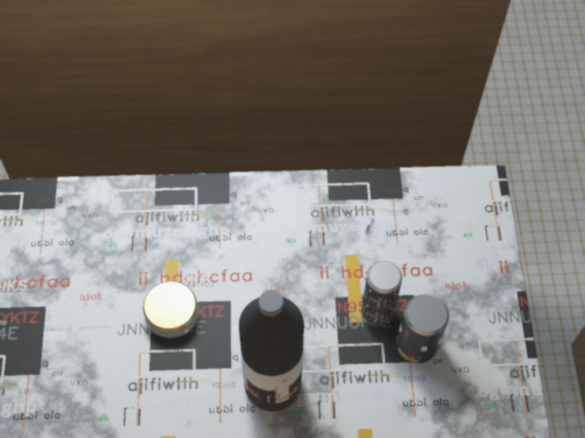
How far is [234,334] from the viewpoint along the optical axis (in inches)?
61.11

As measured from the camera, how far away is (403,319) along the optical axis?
1453 mm

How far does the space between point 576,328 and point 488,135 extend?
0.616m

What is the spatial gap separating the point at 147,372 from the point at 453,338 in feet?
1.576

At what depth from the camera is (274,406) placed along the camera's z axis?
147.1cm

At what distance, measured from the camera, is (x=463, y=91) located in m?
1.902

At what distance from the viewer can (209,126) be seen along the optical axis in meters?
1.972

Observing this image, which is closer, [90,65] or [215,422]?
[215,422]

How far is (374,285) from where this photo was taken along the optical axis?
4.752 ft

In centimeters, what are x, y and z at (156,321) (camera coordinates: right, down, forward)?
(-21.0, 15.9, 152.4)

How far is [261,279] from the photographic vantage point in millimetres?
1599

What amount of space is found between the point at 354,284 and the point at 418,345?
0.582ft

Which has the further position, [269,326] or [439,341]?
[439,341]

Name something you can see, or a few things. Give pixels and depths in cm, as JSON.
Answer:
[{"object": "can", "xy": [381, 293], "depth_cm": 144.9}]

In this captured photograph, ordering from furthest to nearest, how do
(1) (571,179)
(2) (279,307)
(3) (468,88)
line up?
1. (1) (571,179)
2. (3) (468,88)
3. (2) (279,307)

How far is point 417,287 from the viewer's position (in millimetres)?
1594

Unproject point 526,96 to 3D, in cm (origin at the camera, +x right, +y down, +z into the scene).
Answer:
(68.3, -35.9, 288.5)

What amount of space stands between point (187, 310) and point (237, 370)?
121 mm
